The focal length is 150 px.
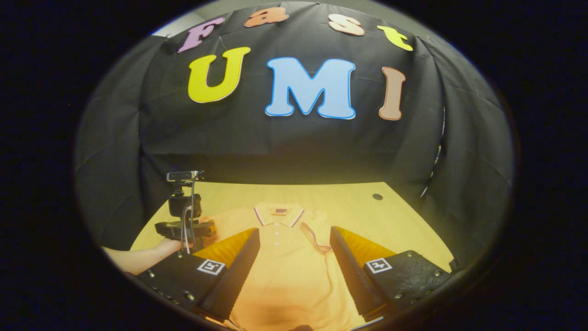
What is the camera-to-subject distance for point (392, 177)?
2.246 feet

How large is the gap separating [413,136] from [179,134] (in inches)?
45.85

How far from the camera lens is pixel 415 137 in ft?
1.812

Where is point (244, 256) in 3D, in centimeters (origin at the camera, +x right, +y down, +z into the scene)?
(-4.0, 7.8, 9.2)

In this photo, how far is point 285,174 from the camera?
2.199 ft

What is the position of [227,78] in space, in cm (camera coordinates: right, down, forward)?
(-26.9, -41.0, 43.1)

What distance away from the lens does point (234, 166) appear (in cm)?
63.5

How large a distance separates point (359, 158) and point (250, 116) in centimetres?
52.8

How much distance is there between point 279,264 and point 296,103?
0.603 meters

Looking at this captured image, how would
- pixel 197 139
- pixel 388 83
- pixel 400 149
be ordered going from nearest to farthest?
pixel 388 83 < pixel 197 139 < pixel 400 149

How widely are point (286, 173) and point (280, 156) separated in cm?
10.1

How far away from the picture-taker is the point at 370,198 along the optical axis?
599 mm

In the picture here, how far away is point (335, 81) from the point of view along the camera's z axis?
457 mm

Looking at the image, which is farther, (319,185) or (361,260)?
(319,185)

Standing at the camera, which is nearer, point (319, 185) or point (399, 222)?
point (399, 222)

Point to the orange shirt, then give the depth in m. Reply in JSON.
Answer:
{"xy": [287, 258], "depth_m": 0.331}

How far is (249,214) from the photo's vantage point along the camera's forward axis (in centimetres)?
48.0

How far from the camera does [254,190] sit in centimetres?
63.7
